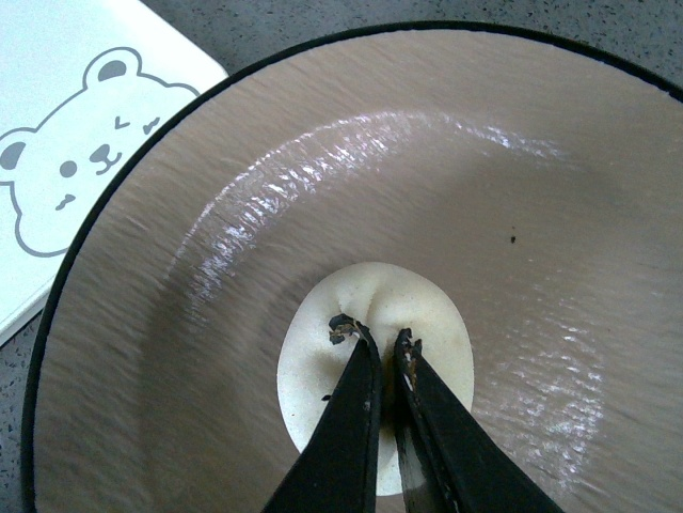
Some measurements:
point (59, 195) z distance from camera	214 mm
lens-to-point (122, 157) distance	214 mm
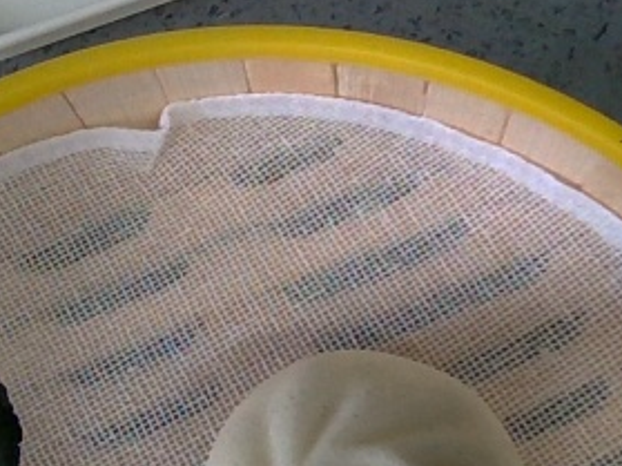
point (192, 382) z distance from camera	176 mm
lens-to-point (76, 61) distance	163 mm
